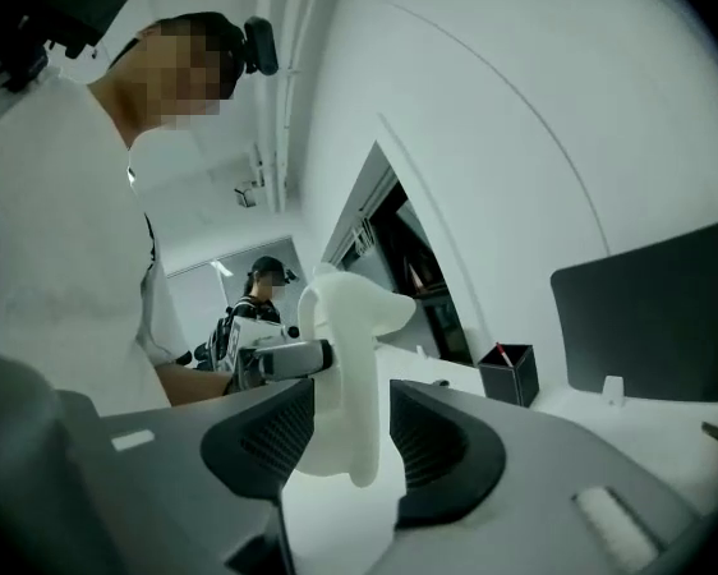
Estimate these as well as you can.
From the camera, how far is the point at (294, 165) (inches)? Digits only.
85.7
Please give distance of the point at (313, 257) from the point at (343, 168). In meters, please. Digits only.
1.602
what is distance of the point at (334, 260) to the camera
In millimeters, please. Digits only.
2483
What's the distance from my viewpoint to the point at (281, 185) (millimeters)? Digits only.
2091
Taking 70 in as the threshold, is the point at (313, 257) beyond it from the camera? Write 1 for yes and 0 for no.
1
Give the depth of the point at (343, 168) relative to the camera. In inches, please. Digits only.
46.5
